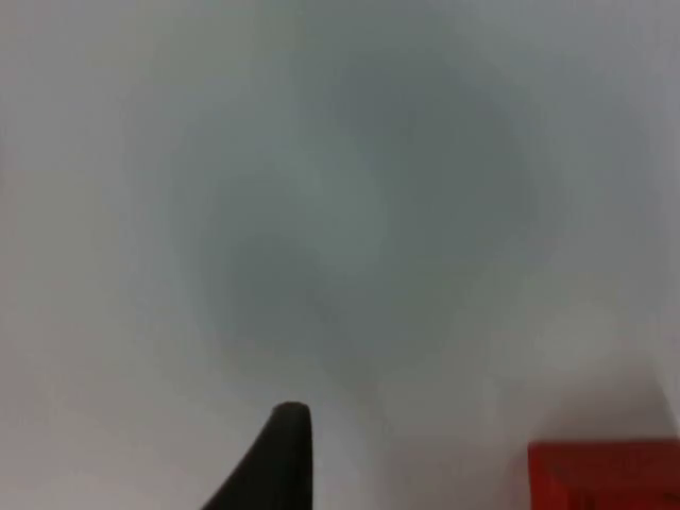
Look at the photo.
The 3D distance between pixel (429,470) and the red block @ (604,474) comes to 2.1 inches.
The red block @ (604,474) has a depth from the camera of 7.4 inches.
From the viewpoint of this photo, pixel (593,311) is 8.4 inches away.
